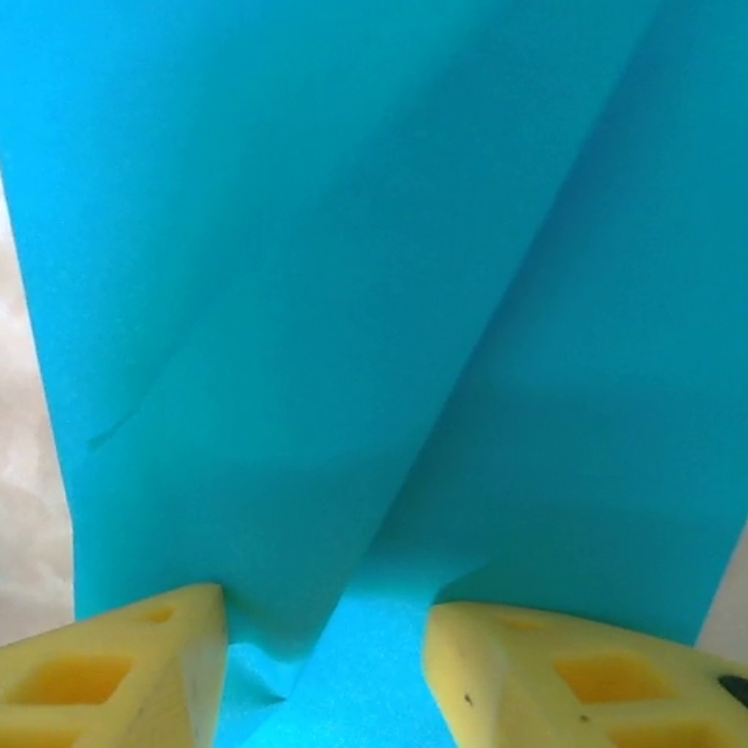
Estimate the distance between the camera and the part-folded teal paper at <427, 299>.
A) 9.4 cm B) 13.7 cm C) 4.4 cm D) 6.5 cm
D
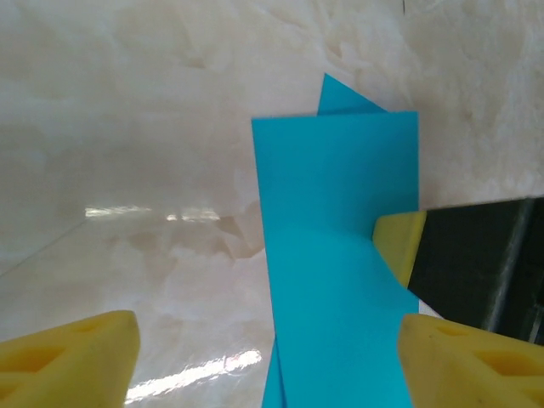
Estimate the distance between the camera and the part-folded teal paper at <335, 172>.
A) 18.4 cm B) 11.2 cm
A
